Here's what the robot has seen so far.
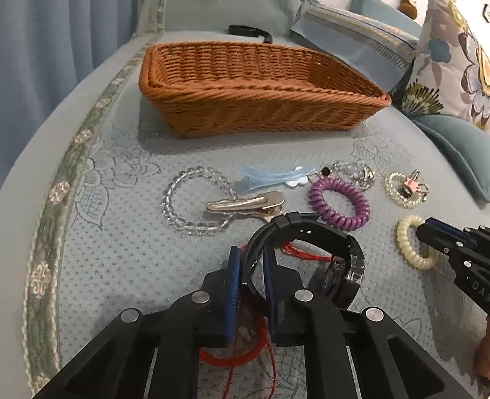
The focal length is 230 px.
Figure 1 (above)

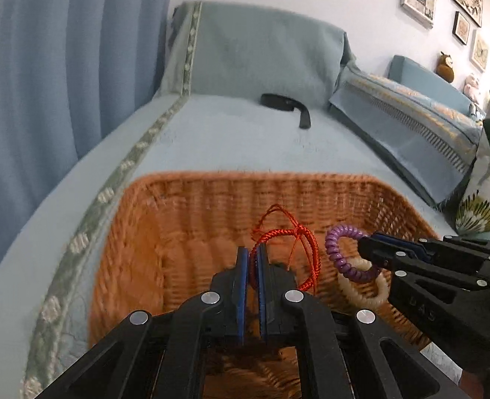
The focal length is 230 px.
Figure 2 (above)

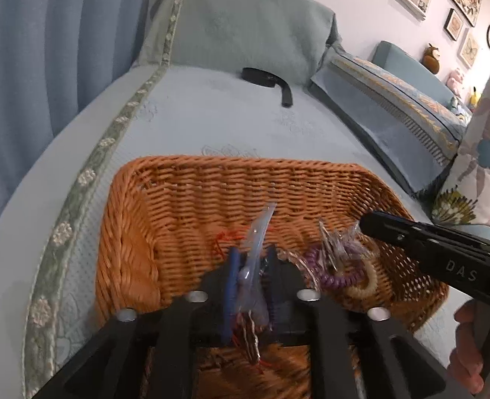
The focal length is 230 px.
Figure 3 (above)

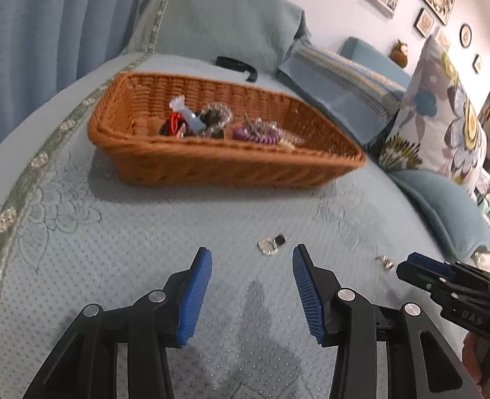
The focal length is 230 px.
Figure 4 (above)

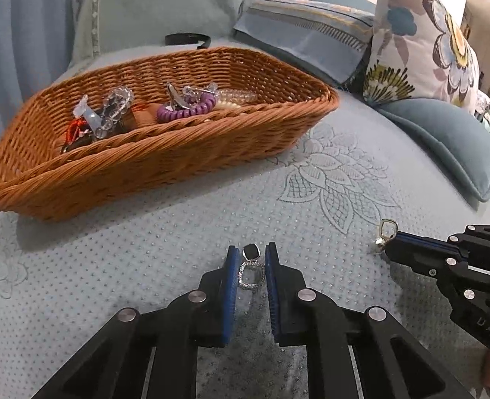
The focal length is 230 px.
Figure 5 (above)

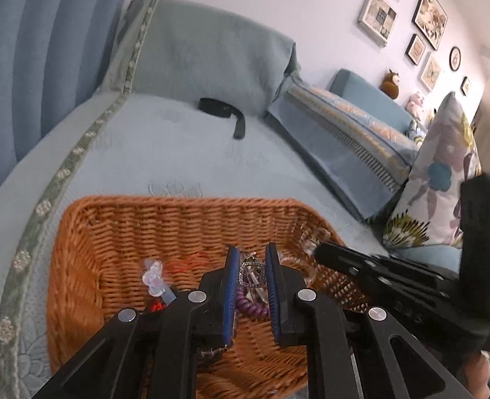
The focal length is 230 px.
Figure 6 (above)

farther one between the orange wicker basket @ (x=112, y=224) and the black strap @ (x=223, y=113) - the black strap
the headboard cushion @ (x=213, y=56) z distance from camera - 82.0 cm
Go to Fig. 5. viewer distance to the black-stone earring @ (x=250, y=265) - 12.8 cm
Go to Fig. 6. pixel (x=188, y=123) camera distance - 63.4 cm
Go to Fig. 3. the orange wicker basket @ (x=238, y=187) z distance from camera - 21.2 cm
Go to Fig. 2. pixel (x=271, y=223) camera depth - 22.9 cm
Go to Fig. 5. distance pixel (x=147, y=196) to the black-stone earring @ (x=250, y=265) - 9.0 cm
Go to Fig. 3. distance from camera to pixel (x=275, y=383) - 10.3 cm
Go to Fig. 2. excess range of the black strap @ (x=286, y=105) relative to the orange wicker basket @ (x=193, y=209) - 60.0 cm
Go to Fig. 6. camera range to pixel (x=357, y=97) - 117.0 cm
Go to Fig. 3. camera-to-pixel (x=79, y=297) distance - 14.1 cm
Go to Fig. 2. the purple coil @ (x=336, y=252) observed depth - 15.4 cm
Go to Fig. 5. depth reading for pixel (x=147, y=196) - 15.9 cm
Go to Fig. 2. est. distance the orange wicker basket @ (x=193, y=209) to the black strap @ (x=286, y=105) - 73.2 cm
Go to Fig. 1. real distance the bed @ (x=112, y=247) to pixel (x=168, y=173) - 7.8 cm
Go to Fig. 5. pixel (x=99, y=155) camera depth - 9.4 cm
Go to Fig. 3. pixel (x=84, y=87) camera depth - 45.3 cm
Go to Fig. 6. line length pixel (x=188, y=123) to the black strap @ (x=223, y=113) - 24.3 cm
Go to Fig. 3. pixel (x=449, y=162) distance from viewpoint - 35.9 cm
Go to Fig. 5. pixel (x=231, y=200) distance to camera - 16.4 cm
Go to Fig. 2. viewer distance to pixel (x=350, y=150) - 53.6 cm
